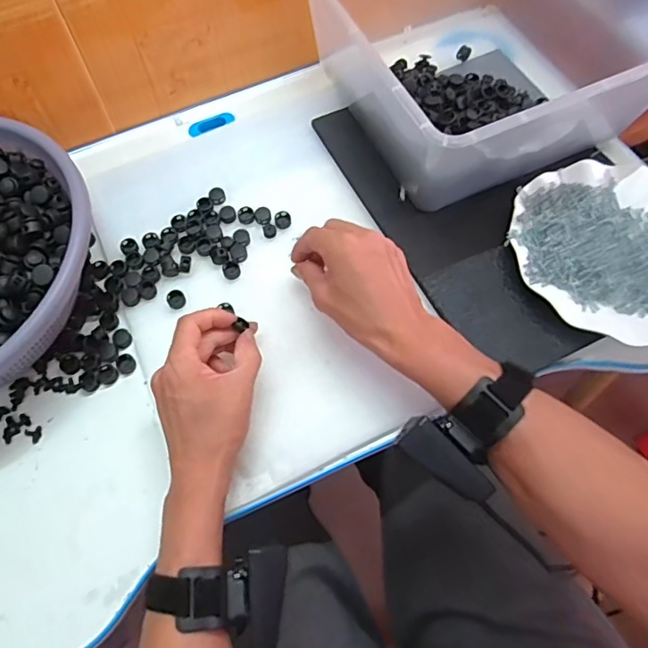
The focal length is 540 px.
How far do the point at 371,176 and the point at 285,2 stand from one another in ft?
0.72

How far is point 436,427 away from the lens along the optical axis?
0.42m

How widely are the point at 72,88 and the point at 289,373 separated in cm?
38.0

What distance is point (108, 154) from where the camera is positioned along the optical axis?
584 mm

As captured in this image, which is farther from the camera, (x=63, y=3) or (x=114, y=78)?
(x=114, y=78)

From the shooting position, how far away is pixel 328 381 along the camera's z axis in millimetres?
486

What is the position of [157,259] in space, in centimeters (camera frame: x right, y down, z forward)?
(-16.7, -6.5, 52.6)

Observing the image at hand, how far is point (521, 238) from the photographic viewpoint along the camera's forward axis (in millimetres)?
509

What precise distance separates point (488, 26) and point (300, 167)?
32.1cm

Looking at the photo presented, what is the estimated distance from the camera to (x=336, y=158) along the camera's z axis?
0.58 m

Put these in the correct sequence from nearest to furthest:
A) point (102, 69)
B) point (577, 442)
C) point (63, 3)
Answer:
point (577, 442), point (63, 3), point (102, 69)

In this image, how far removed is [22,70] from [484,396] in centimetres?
51.6

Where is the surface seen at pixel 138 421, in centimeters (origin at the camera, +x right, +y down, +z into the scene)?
(-16.6, 8.5, 48.5)

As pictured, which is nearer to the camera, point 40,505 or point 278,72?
point 40,505

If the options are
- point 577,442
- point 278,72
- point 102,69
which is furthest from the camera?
point 278,72

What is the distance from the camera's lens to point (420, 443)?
41.8 cm

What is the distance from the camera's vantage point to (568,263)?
1.641 feet

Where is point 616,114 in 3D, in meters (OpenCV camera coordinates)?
(0.316, -0.230, 0.598)

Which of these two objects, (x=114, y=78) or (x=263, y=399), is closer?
(x=263, y=399)

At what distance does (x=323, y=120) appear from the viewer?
59.5 centimetres

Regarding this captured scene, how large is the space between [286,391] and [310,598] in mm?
200

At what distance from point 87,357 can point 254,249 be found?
189 millimetres

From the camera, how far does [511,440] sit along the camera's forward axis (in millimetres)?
395
